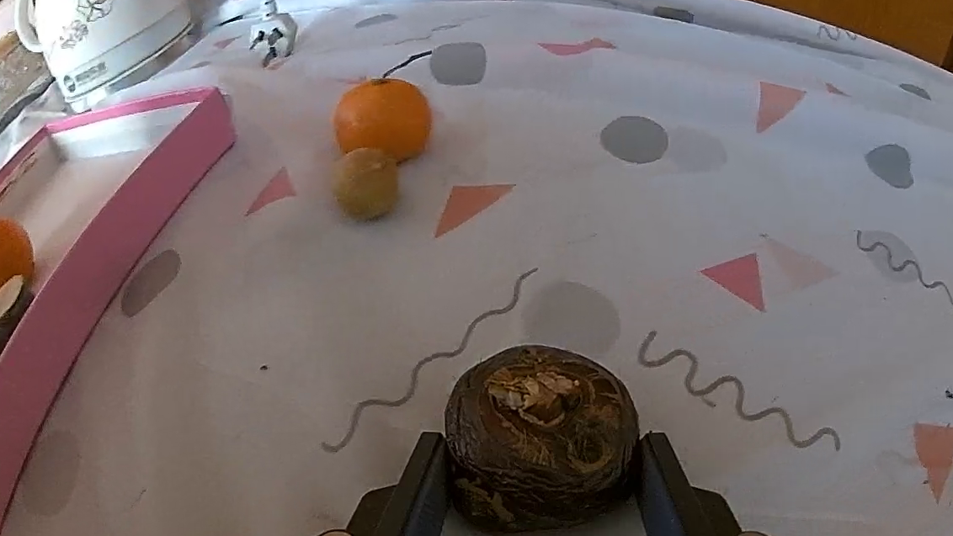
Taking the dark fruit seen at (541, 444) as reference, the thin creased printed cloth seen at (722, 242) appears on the right side in the photo.
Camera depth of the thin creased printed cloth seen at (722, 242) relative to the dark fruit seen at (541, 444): farther.
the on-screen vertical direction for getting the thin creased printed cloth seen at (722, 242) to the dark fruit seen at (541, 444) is down
